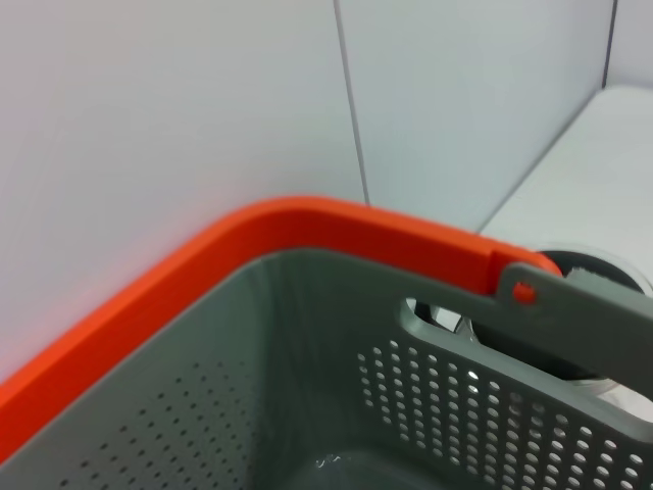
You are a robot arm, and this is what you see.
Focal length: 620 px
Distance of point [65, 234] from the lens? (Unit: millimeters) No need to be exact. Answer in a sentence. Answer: Relative to the camera, point [65, 234] sits at a depth of 233 millimeters.
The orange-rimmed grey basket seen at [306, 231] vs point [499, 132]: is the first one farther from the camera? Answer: no
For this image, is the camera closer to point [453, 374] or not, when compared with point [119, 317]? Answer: no
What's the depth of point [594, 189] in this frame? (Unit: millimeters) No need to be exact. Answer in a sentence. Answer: The estimated depth of point [594, 189] from the camera is 532 millimeters.
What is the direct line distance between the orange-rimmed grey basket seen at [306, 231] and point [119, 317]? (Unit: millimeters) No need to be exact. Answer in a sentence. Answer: In the real scene, the orange-rimmed grey basket seen at [306, 231] and point [119, 317] are separated by 89 millimeters, point to point.
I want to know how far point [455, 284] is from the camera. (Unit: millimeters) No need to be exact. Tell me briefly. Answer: Along the camera's viewing axis, point [455, 284] is 255 millimeters out.
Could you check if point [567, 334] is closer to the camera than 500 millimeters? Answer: yes
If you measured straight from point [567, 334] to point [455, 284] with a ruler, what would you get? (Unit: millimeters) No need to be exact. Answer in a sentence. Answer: Taking depth into account, point [567, 334] and point [455, 284] are 47 millimeters apart.
